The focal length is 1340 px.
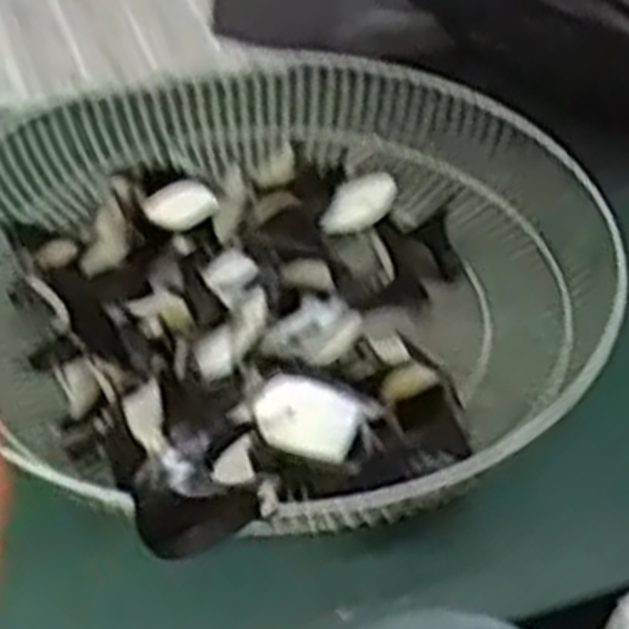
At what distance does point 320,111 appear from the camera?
3.356ft

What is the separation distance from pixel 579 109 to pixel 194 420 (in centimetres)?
41.4

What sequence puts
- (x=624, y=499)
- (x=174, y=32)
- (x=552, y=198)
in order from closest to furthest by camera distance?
(x=624, y=499) → (x=552, y=198) → (x=174, y=32)

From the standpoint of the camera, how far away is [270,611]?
0.758 meters

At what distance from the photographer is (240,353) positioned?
2.643 ft

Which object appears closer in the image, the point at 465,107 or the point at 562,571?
the point at 562,571

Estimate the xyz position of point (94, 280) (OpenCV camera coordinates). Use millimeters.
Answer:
(-137, -21, 850)

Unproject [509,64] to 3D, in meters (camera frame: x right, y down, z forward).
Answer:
(0.155, -0.199, 1.057)

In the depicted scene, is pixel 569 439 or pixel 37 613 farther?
pixel 569 439

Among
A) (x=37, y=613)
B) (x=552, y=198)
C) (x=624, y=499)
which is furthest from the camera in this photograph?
(x=552, y=198)

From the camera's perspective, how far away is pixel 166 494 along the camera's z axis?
56.5cm

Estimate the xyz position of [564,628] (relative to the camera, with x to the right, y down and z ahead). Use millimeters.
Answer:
(128, 160, 674)

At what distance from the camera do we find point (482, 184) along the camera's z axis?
3.250 ft

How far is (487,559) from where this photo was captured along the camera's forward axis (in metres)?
0.869

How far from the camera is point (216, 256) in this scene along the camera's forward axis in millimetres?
889

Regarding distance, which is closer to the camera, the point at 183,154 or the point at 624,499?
the point at 624,499

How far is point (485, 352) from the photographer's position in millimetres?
887

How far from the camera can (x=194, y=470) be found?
0.582m

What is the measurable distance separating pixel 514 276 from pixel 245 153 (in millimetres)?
212

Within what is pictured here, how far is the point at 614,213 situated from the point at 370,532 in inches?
10.93

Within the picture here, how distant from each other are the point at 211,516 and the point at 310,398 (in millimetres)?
206

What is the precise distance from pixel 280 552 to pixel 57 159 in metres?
0.378

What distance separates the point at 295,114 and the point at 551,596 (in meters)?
0.413
